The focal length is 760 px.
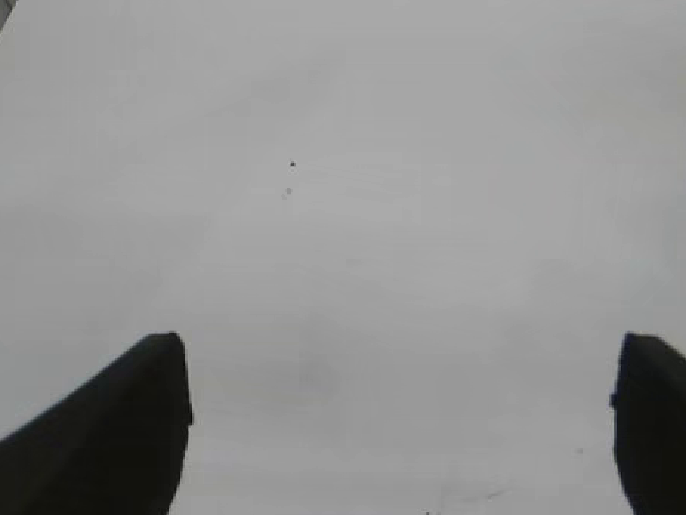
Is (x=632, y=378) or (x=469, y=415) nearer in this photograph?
(x=632, y=378)

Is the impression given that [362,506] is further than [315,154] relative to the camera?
No

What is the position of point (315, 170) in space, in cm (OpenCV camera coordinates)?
(-1.5, -4.7, 41.8)

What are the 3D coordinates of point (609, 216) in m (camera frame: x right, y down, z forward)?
(0.140, -0.021, 0.392)

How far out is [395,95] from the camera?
0.448 meters

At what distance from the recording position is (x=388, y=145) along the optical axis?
42.6cm

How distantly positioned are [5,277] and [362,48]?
0.239m

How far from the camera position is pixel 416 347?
0.356 m

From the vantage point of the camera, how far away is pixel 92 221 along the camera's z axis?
406 mm

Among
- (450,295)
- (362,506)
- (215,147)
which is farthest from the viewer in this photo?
(215,147)

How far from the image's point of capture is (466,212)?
0.398 metres

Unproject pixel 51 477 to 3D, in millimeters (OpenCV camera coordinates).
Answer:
(-30, 23, 84)

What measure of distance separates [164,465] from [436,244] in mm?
283

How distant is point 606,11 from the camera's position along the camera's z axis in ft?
1.590

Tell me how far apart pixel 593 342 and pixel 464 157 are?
12.7 centimetres

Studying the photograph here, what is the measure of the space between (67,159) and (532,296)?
26.0cm

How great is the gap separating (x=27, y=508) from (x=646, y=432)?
7.9 centimetres

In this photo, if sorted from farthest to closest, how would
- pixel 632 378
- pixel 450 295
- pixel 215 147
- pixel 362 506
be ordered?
1. pixel 215 147
2. pixel 450 295
3. pixel 362 506
4. pixel 632 378

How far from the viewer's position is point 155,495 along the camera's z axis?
11.4 cm

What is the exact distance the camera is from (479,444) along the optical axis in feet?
1.078

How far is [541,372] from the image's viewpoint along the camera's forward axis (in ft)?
1.131

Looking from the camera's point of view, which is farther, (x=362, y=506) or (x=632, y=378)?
(x=362, y=506)
